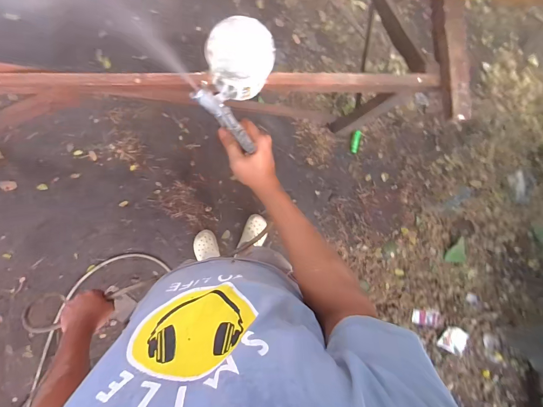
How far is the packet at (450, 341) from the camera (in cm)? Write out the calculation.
Opposite edges: (442, 334), (466, 346)
Physical size ≈ 13.6 cm
Size in the image = √((466 - 442)² + (346 - 334)²) = 27 px
Focal length ≈ 300 px
Distance = focal length · physical size / size in the image = 300 · 13.6 / 27 = 151.1 cm
